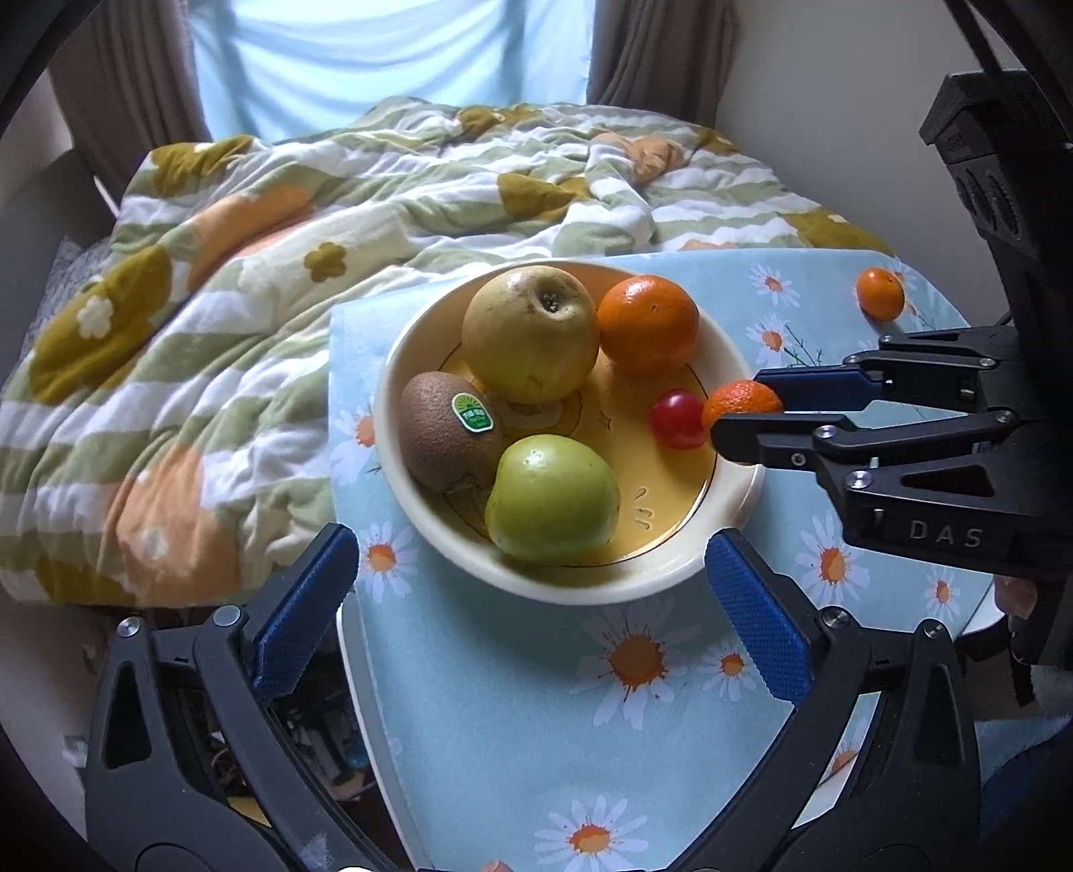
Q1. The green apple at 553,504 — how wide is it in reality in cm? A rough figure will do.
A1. 5

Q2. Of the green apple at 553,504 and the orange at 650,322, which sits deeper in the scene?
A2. orange

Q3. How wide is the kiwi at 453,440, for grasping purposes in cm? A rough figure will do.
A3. 5

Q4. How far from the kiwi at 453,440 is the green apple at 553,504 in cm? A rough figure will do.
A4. 5

